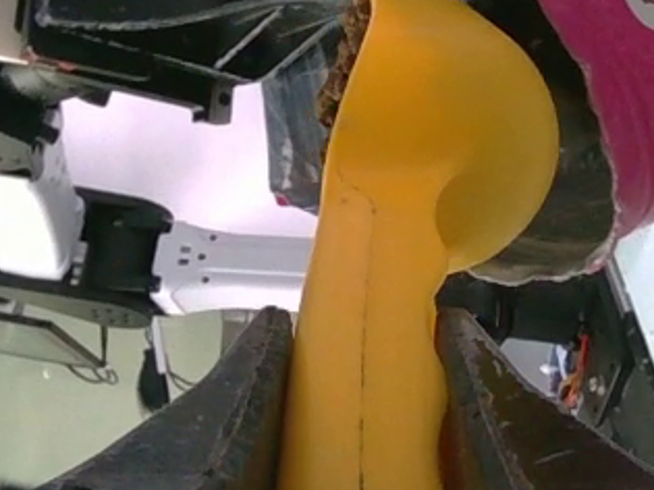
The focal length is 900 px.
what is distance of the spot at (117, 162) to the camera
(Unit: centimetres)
It's roughly 99.6 centimetres from the lens.
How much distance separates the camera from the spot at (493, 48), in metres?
About 0.179 metres.
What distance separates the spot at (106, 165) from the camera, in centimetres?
Roughly 99.9 centimetres from the viewpoint.
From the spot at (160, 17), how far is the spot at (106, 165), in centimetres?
68.7 centimetres
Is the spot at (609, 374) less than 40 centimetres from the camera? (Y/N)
N
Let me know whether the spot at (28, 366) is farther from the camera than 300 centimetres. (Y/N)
N
